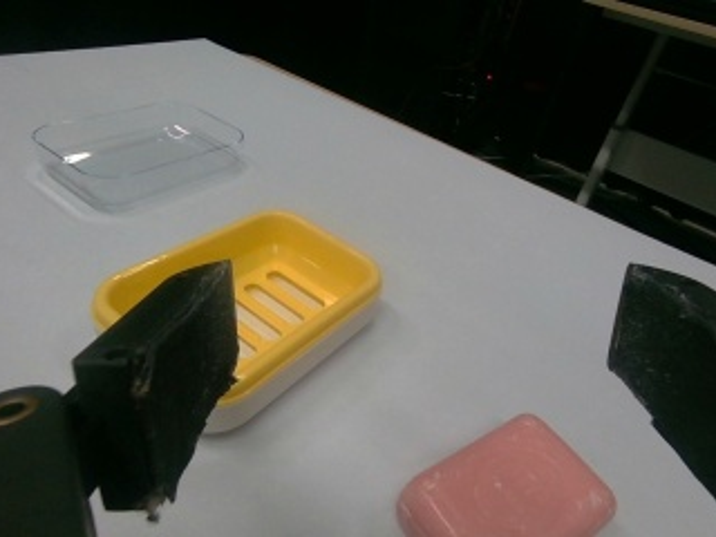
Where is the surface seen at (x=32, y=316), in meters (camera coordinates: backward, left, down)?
(-0.255, 0.168, 0.025)

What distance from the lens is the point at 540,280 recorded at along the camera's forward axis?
0.35m

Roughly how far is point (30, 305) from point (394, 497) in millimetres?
212

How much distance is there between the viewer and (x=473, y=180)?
47.5 centimetres

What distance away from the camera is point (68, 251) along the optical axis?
299 mm

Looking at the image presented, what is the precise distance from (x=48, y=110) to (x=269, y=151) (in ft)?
0.66

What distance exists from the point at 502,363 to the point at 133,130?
36.4 centimetres

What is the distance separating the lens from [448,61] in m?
1.87

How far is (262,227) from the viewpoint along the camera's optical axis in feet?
0.98

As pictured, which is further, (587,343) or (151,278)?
(587,343)

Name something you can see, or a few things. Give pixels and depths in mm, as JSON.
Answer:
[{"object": "soap", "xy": [506, 491], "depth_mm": 185}]

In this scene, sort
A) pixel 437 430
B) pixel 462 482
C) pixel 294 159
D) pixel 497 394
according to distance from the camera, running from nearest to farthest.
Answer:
1. pixel 462 482
2. pixel 437 430
3. pixel 497 394
4. pixel 294 159

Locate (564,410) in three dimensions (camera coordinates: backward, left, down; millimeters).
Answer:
(-260, -113, 78)

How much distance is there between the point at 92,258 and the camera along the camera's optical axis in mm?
298

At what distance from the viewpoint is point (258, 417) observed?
0.23m

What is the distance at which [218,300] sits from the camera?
0.08m

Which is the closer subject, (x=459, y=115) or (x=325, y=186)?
(x=325, y=186)

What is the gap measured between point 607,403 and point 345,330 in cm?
15.5
